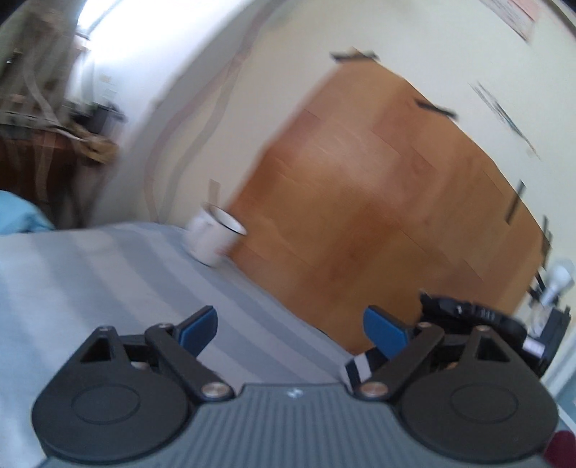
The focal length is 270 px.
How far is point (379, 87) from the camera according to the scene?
488mm

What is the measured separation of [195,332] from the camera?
0.10 m

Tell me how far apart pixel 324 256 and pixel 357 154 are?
0.735 feet

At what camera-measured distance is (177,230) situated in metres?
0.45

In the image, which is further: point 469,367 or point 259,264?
point 259,264

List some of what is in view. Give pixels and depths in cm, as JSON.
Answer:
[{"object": "wooden board", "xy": [378, 201], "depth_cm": 53.3}, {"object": "white mug", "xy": [214, 237], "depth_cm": 44.3}, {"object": "grey striped cloth", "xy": [108, 274], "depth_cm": 24.0}]

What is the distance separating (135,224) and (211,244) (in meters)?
0.14

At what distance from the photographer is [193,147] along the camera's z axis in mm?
537

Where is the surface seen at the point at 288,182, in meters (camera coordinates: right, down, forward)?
(-0.012, -0.136, 0.543)

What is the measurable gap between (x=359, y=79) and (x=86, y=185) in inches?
24.44

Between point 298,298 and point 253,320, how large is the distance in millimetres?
206

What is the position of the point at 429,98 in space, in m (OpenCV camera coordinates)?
(0.312, -0.346, 0.492)

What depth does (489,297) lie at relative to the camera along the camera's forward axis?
551 millimetres

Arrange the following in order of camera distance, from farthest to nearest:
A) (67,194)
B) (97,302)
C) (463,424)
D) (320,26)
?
(320,26)
(67,194)
(97,302)
(463,424)

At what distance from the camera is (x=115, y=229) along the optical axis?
1.024ft

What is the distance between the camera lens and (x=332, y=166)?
52.6 centimetres

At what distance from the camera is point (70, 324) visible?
15.5 centimetres
